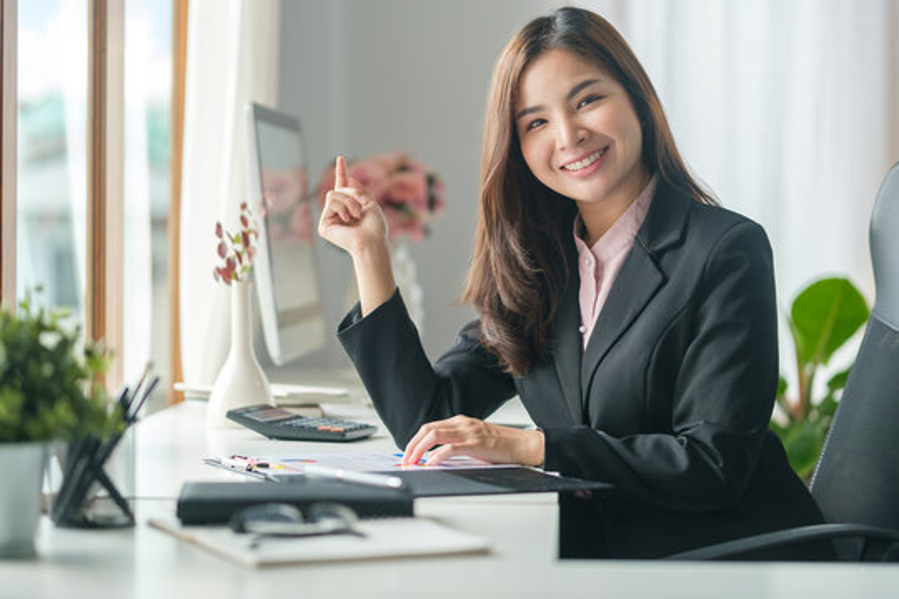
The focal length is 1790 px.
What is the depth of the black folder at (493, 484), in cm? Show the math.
Edge pixels: (379, 472), (608, 490)
True size across the view ~ 24.5 cm
Apparent size = sqrt((608 - 379)**2 + (490 - 472)**2) = 230 px
Distance = focal length * true size / apparent size = 1790 * 24.5 / 230 = 190.7 cm
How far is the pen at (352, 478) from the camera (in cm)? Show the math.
Edge pixels: (302, 469), (403, 483)
True size across the view ~ 10.3 cm
Apparent size = sqrt((403 - 302)**2 + (483 - 469)**2) = 102 px
Distance = focal length * true size / apparent size = 1790 * 10.3 / 102 = 180.8 cm
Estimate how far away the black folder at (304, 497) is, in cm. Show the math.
Edge pixels: (176, 504), (412, 494)
True size across the view ~ 22.7 cm
Apparent size = sqrt((412 - 176)**2 + (504 - 494)**2) = 236 px
Distance = focal length * true size / apparent size = 1790 * 22.7 / 236 = 172.2 cm
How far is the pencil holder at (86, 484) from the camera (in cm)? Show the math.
Edge pixels: (92, 436), (92, 529)
True size across the view ~ 8.9 cm
Apparent size = 529 - 436 = 93 px
Distance = focal length * true size / apparent size = 1790 * 8.9 / 93 = 171.3 cm
